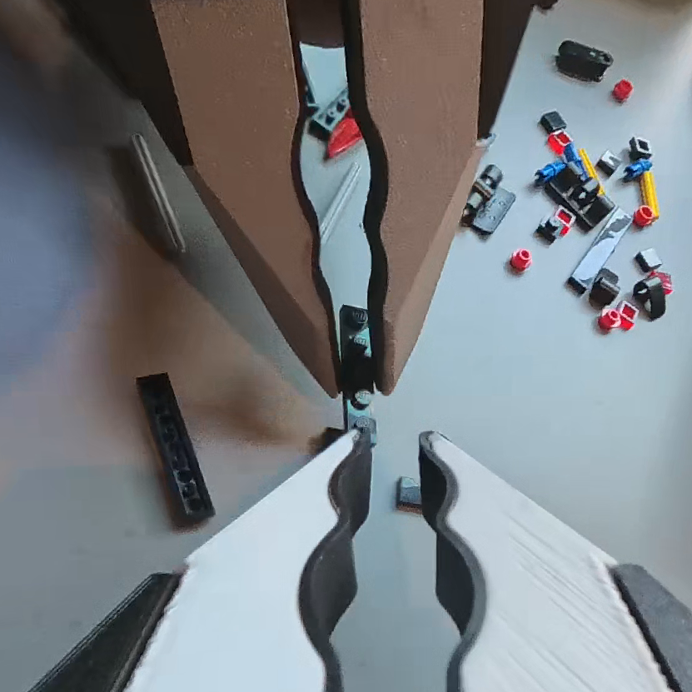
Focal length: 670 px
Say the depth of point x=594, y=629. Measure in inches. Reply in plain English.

Depth: 3.0 inches.

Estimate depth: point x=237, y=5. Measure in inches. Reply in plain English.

About 5.8 inches.

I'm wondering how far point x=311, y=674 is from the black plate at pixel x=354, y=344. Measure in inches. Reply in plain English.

Looks like 4.5 inches.

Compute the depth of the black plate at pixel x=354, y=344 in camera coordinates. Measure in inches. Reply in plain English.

Its depth is about 7.2 inches.

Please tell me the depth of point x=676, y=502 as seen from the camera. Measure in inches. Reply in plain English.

Somewhere near 8.4 inches.

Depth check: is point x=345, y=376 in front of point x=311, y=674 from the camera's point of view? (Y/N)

N

